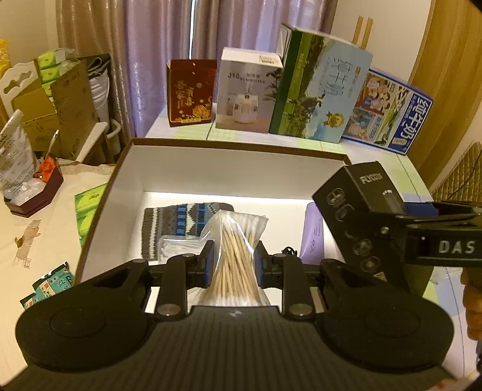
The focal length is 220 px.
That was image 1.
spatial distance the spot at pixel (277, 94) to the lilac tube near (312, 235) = 310 millimetres
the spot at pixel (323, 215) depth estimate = 170 millimetres
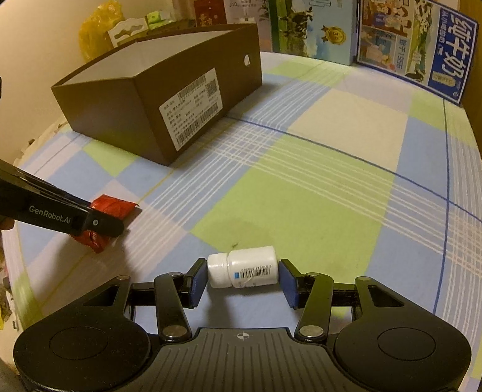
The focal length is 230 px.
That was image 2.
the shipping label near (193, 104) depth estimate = 261 millimetres
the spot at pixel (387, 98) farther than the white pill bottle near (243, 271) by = 201 millimetres
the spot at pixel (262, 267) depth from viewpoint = 132 millimetres
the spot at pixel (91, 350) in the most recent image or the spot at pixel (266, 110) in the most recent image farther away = the spot at pixel (266, 110) in the most recent image
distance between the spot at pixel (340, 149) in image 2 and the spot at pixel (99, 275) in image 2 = 292 millimetres
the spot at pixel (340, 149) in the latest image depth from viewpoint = 255 millimetres
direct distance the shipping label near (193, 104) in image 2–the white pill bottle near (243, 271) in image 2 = 209 millimetres
